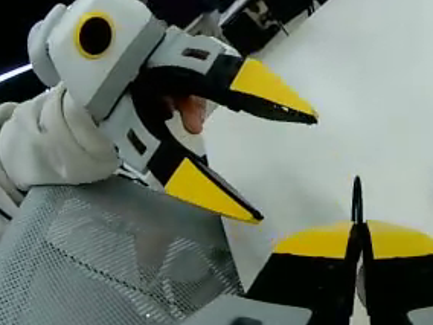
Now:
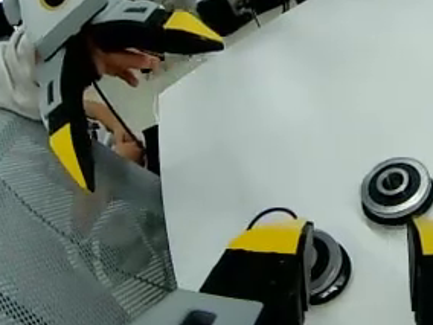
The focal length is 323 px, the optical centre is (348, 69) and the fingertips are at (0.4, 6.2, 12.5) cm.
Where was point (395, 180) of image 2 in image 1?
out of view
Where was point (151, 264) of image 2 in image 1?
[225, 291]
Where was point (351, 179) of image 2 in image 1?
[426, 175]
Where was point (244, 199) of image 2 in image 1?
[314, 214]
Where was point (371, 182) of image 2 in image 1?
out of view
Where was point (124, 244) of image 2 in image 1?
[195, 278]
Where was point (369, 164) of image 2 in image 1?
out of view
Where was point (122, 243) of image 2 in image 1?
[194, 277]
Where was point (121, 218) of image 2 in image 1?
[188, 253]
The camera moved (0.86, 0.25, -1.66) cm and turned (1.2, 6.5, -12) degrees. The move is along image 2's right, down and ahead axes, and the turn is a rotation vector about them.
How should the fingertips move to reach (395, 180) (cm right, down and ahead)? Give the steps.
Match in image 1: out of view, so can't triangulate
Depth ~ 18.1 cm
Right of the camera ~ 2.7 cm
Down from the camera ~ 6.6 cm
Offset = (right, down, depth) - fingertips = (2.7, 6.6, 18.1) - (0.4, 6.2, 12.5) = (2.3, 0.4, 5.6) cm
Would closing now pinch that exact spot? no
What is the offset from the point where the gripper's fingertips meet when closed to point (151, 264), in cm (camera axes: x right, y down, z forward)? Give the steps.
Match in image 1: (225, 291)
Lens distortion: too large to triangulate
Depth ~ 20.3 cm
Right of the camera ~ -17.1 cm
Down from the camera ~ 17.0 cm
Offset = (right, down, depth) - fingertips = (-17.1, 17.0, 20.3) - (0.4, 6.2, 12.5) = (-17.5, 10.8, 7.8) cm
Would closing now pinch that exact spot? no
